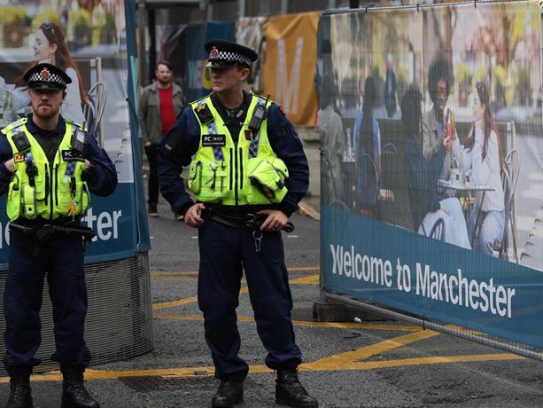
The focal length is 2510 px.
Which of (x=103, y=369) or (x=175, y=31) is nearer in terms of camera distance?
(x=103, y=369)

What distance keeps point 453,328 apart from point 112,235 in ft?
7.13

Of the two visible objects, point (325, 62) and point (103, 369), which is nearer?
point (103, 369)

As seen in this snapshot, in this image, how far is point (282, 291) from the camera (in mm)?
13398

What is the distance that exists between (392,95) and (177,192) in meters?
3.42

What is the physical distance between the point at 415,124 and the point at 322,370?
183cm

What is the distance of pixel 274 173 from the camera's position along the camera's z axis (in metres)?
13.1

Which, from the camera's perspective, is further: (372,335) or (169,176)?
(372,335)

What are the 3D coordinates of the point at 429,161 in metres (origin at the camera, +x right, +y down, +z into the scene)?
(0.99, -0.26, 15.78)

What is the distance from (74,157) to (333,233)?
17.4 feet

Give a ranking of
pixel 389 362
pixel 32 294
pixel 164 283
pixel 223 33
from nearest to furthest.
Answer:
pixel 32 294 → pixel 389 362 → pixel 164 283 → pixel 223 33

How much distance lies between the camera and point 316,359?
623 inches

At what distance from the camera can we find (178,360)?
1577cm

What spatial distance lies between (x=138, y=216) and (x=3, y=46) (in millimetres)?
1648

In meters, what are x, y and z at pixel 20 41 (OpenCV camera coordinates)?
(-1.48, -0.96, 14.85)

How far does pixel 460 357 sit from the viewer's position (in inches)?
630

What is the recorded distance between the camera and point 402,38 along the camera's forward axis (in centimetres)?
1631

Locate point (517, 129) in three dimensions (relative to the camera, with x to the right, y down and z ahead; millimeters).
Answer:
(1357, -413, 13851)

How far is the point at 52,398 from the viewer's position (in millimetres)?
13836

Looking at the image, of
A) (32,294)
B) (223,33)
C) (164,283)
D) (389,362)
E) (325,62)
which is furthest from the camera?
(223,33)

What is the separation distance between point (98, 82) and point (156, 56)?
38.2m

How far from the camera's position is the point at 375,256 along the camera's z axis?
56.0 feet

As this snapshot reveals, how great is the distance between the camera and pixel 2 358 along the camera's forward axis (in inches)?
581
